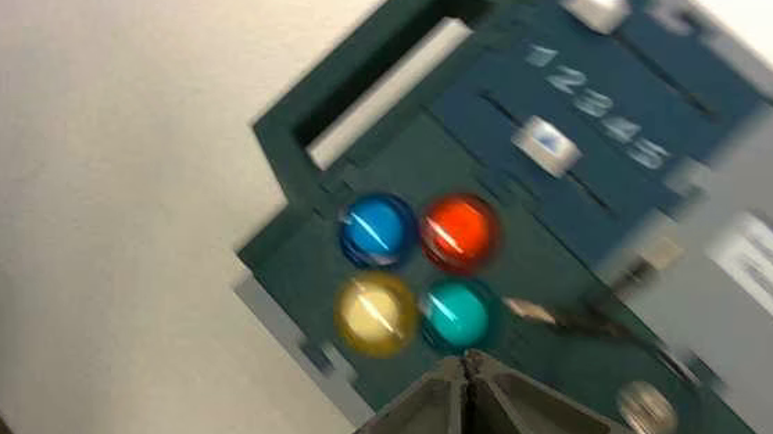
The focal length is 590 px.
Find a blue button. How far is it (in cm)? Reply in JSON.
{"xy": [379, 229], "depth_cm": 23.1}
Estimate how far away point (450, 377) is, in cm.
11.6
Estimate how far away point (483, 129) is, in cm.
24.0
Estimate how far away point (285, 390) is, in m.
0.322
